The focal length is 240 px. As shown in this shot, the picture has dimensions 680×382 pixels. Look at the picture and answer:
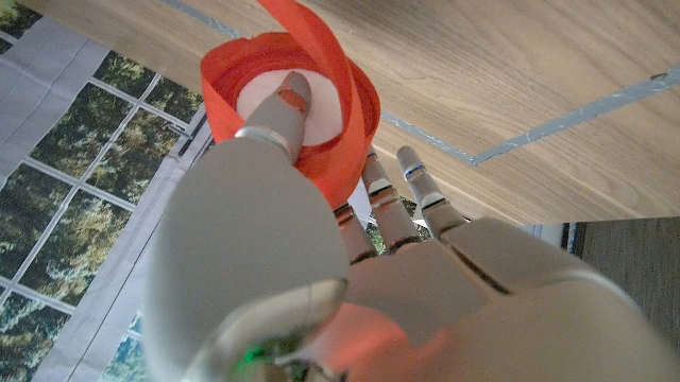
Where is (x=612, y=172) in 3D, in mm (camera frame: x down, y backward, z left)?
(-26, -276, -324)

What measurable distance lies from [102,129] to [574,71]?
782 mm

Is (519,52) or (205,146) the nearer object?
(519,52)

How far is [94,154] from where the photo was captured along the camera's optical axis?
0.506m

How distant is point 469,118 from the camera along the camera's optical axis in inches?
11.48

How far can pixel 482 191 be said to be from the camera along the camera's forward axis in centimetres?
43.2

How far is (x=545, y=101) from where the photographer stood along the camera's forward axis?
0.233m

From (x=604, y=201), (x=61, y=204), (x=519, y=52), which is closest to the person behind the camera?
(x=519, y=52)

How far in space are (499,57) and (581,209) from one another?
302mm

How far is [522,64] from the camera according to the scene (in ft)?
0.694

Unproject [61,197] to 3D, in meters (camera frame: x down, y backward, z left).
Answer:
(0.001, -0.479, 0.554)

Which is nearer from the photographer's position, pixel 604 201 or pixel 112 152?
pixel 604 201

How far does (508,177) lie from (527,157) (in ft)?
0.202

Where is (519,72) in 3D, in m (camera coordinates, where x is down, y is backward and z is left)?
(-0.106, -0.219, -0.171)

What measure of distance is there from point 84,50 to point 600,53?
883 millimetres

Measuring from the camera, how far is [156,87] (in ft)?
1.837

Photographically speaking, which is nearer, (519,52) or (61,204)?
(519,52)

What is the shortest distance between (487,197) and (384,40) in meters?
0.345

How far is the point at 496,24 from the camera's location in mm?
193

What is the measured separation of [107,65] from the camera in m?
0.548

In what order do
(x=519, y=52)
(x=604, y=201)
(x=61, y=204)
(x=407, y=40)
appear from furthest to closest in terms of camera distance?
(x=61, y=204) → (x=604, y=201) → (x=407, y=40) → (x=519, y=52)

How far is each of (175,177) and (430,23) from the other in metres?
0.545

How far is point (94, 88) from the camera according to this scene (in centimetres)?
53.4
